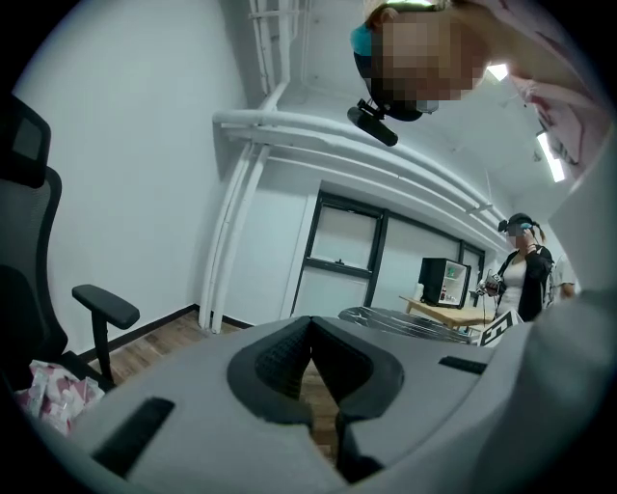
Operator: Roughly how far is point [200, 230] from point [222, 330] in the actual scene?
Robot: about 3.4 ft
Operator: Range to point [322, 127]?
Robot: about 3.2 ft
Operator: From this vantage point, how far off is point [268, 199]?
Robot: about 4.7 ft
